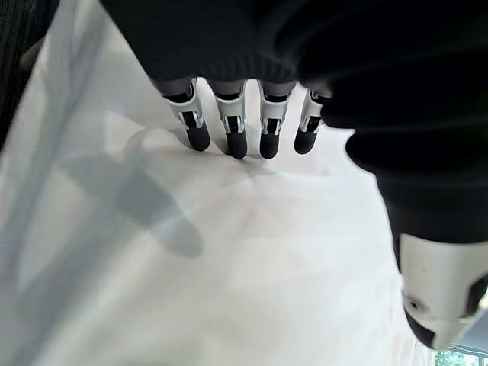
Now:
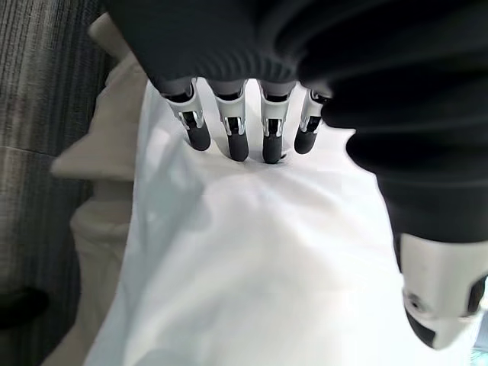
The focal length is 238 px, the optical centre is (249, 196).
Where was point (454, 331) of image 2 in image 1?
on the gripper
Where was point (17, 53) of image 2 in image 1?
out of view
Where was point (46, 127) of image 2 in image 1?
out of view
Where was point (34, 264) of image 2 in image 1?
out of view
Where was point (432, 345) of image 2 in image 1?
on the gripper
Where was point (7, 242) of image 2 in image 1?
out of view
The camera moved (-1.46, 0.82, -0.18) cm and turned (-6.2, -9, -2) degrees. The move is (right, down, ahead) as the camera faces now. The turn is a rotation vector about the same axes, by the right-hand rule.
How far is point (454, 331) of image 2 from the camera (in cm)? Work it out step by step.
Same point in image 1: it moves with the camera, so can't triangulate
Depth ≈ 7.3 cm
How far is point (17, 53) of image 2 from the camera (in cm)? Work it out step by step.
Same point in image 1: out of view, so can't triangulate
Depth ≈ 44.8 cm
